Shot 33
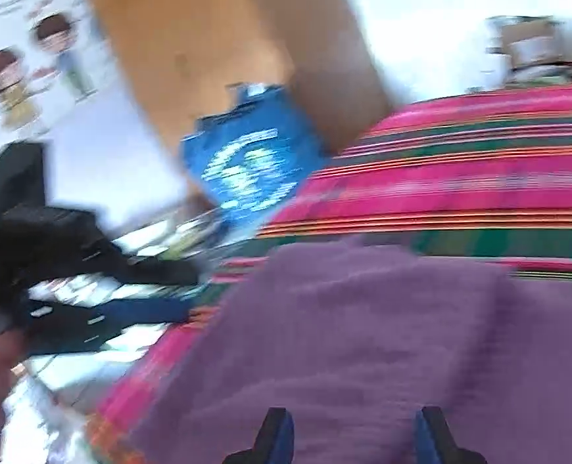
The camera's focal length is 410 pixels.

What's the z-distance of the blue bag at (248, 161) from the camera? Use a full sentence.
The blue bag at (248, 161) has a depth from the camera of 3.2ft.

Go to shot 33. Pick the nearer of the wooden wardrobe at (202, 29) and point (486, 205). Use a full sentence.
Of the wooden wardrobe at (202, 29) and point (486, 205), nearest the camera position is point (486, 205).

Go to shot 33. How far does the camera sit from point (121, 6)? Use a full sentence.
Point (121, 6) is at a depth of 5.0ft.

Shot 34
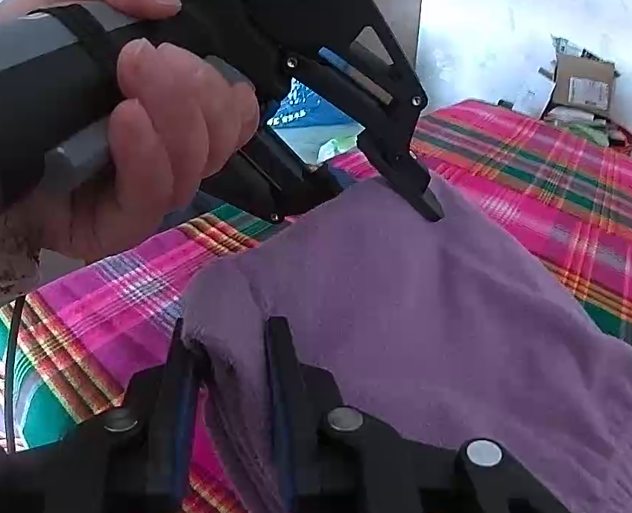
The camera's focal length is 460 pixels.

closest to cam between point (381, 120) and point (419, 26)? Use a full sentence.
Comparing point (381, 120) with point (419, 26), the nearer to the camera is point (381, 120).

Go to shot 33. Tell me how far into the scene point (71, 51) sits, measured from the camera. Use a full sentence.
The scene depth at point (71, 51) is 5.4ft.

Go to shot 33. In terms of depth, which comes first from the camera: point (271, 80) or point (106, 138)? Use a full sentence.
Comparing how far point (271, 80) and point (106, 138) are from the camera, the nearer is point (271, 80).

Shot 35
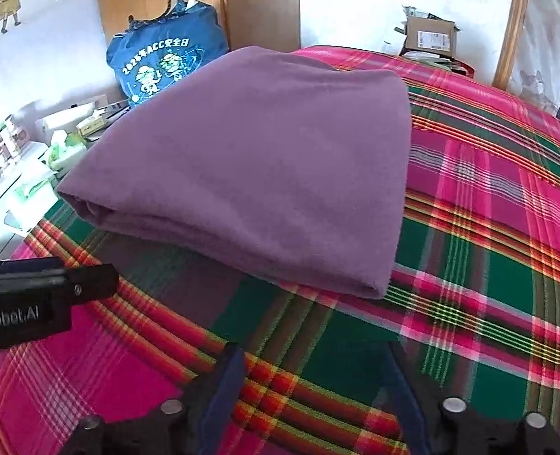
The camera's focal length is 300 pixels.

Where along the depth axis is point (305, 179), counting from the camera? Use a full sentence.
From the viewpoint of this photo, point (305, 179) is 0.5ft away.

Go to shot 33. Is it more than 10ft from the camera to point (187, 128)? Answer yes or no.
No

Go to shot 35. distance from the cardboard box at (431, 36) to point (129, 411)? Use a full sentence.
A string stretched from the cardboard box at (431, 36) to point (129, 411) would measure 4.9ft.

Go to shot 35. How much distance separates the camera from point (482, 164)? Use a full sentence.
The distance from the camera to point (482, 164) is 0.8ft.

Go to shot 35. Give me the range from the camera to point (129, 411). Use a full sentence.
The distance between the lens and point (129, 411) is 0.4ft.

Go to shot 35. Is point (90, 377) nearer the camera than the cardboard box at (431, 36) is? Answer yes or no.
Yes

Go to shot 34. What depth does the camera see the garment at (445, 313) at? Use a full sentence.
Seen from the camera, the garment at (445, 313) lies at a depth of 0.7ft.

